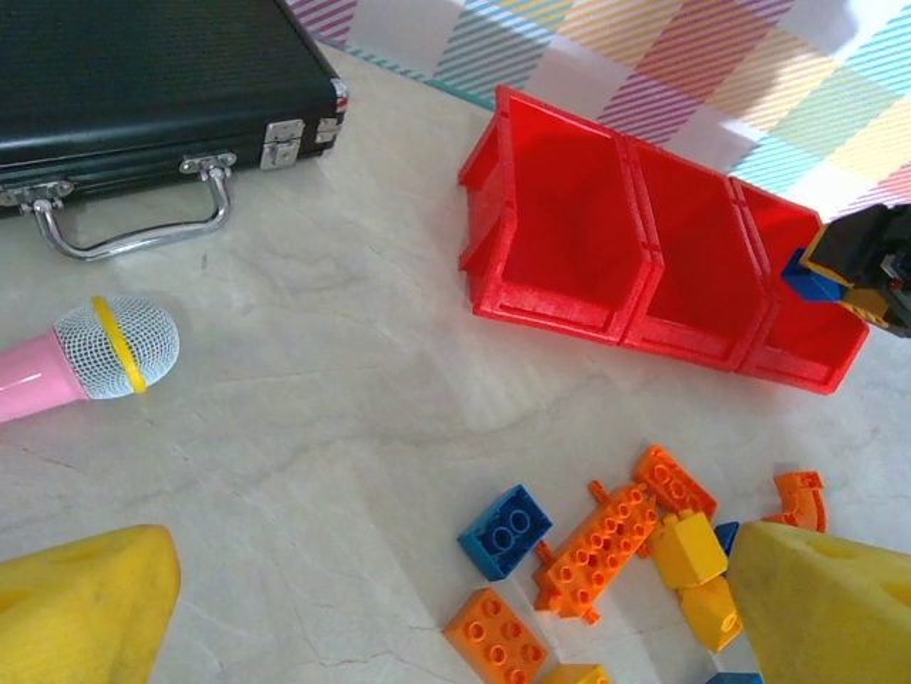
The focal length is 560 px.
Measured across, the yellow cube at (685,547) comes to 4.3 cm.
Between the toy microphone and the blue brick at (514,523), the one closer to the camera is the toy microphone.
